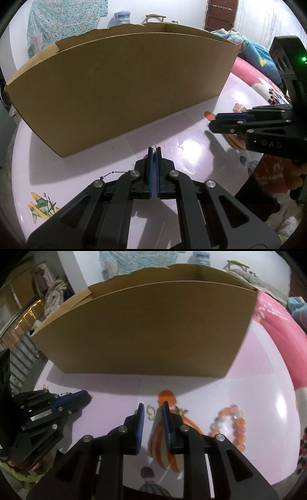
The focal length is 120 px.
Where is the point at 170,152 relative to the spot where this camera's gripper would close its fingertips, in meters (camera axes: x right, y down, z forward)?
(0.018, 0.000, 0.001)

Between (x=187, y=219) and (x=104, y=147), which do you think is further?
(x=104, y=147)

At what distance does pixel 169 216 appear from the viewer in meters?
0.084

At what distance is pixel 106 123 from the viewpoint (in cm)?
11.2

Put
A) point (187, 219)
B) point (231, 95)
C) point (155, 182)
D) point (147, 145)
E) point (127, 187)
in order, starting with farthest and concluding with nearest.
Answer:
point (231, 95) → point (147, 145) → point (155, 182) → point (127, 187) → point (187, 219)

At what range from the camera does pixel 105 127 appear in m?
0.115

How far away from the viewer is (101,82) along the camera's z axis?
0.077 metres

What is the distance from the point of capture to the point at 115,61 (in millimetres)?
70

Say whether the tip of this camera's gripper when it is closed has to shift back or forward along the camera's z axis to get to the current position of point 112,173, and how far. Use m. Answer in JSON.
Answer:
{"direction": "back", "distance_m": 0.021}

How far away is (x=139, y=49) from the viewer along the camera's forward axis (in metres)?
0.072

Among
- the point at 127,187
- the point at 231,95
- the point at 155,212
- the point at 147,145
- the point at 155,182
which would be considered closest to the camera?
the point at 127,187

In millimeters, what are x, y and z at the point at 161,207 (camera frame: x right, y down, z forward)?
(7, 82, 91)

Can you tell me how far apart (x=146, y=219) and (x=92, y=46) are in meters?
0.143

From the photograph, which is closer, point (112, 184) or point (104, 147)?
point (112, 184)

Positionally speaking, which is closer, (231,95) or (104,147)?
(104,147)

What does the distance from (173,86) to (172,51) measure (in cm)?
4.2

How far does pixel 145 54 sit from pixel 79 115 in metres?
0.073

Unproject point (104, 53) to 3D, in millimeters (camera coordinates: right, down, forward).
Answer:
(-32, -44, 62)

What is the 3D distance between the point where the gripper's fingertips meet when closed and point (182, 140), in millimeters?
39

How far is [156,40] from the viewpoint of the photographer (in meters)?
0.072

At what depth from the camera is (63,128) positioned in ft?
0.276

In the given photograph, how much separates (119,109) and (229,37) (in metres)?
0.738

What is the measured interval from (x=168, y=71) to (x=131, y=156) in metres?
0.096

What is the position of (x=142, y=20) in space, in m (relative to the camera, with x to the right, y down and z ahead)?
(-0.199, -1.750, 1.480)

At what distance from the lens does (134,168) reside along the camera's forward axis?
0.294 ft

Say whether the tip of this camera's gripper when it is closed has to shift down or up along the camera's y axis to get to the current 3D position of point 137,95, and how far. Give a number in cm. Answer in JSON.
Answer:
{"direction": "up", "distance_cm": 5.9}

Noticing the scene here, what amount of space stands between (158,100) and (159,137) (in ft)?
0.148
